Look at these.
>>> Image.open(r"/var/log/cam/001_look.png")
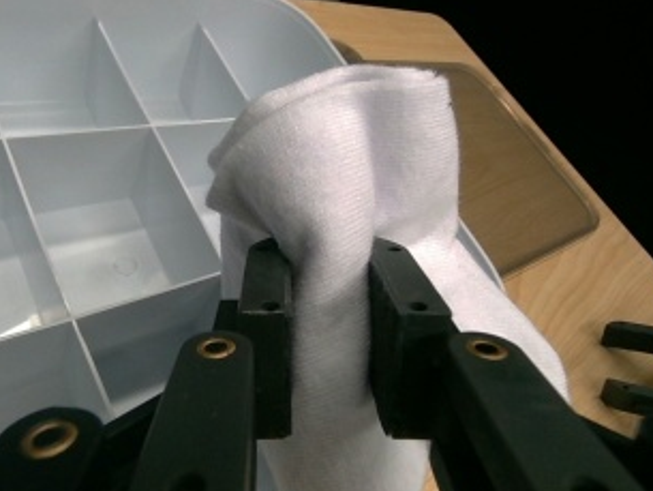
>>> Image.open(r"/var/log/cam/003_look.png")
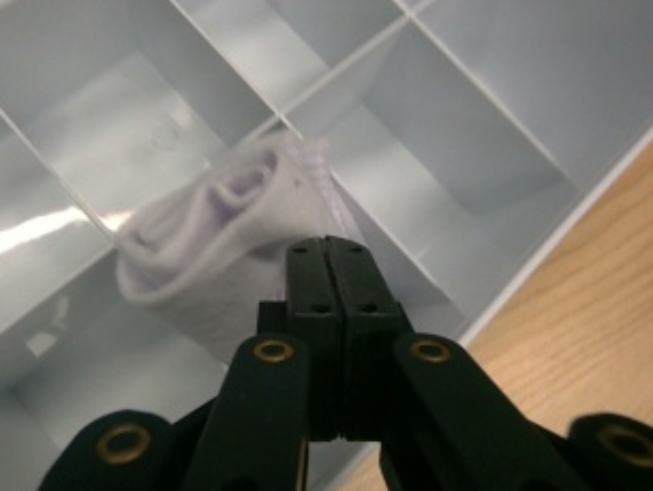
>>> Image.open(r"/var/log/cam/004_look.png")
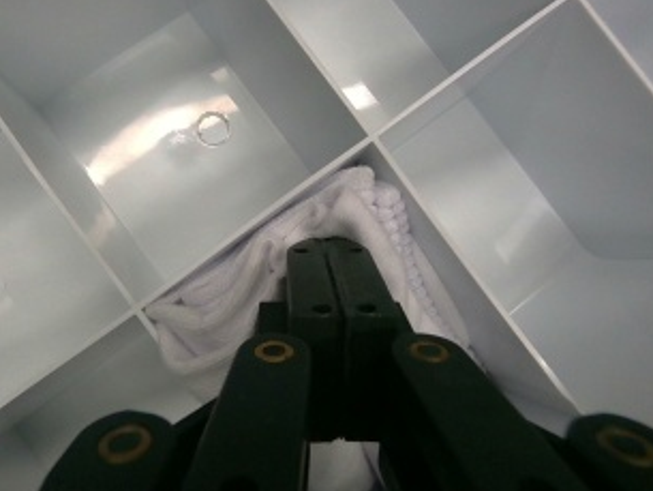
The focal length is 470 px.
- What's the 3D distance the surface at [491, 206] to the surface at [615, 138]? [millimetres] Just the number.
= 63
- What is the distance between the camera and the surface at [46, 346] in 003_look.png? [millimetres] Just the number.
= 181
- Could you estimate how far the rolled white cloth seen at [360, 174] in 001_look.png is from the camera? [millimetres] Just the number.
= 101
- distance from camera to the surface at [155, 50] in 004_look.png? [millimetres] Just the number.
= 228
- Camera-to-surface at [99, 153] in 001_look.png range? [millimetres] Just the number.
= 247
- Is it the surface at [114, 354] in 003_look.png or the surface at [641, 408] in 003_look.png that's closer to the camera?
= surface at [114, 354] in 003_look.png
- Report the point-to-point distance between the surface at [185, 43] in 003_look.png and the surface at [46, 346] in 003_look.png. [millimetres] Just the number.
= 144
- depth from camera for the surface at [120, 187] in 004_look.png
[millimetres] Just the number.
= 219
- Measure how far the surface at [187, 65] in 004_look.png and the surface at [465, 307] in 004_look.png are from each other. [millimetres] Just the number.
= 175
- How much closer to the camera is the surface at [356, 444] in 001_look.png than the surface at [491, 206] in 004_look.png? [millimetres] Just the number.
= 156
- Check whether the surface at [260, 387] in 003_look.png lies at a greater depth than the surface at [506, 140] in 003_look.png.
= No
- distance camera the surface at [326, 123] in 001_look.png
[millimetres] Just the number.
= 96
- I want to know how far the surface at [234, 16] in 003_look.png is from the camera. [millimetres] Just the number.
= 254
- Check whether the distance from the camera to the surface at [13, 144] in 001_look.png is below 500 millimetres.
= Yes
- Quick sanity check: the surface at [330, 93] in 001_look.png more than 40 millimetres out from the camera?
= Yes
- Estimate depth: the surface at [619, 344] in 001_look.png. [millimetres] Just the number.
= 441
